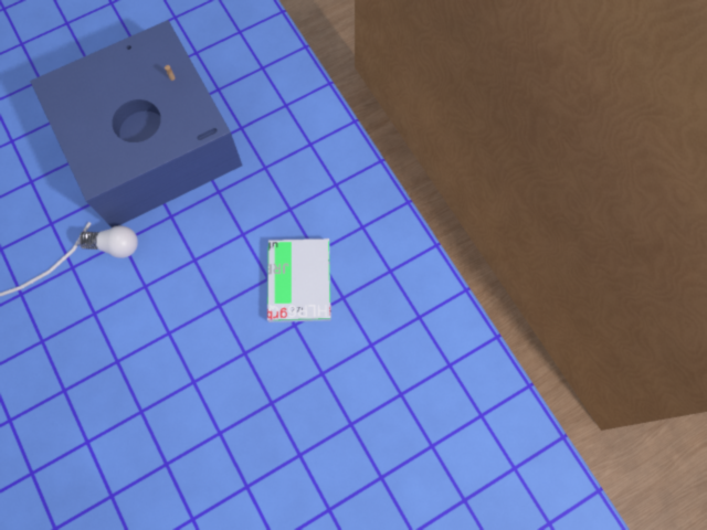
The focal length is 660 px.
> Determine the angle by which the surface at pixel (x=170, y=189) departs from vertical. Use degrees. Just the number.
0
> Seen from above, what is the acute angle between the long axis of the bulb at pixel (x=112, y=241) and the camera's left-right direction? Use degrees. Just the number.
3
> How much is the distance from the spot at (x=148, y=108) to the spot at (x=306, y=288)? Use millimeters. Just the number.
220
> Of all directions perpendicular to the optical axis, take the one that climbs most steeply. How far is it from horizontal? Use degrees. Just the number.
18
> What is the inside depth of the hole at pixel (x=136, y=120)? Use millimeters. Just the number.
20
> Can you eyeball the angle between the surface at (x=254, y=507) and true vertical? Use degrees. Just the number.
90
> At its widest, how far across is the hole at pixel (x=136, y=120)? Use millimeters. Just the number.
43
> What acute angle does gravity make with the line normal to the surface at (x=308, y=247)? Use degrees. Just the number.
0
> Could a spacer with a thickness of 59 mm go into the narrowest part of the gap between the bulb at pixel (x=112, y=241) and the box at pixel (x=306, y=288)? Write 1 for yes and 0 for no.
1
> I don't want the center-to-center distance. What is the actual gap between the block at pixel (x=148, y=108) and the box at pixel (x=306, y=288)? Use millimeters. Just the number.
85
